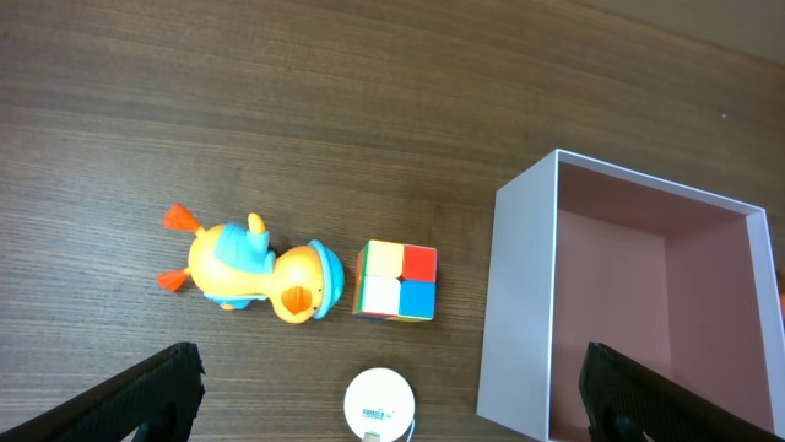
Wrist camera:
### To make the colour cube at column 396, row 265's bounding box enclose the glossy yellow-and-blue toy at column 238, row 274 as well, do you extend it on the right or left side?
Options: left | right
left

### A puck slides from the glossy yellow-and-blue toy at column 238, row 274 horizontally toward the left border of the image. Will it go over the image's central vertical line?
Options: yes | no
no

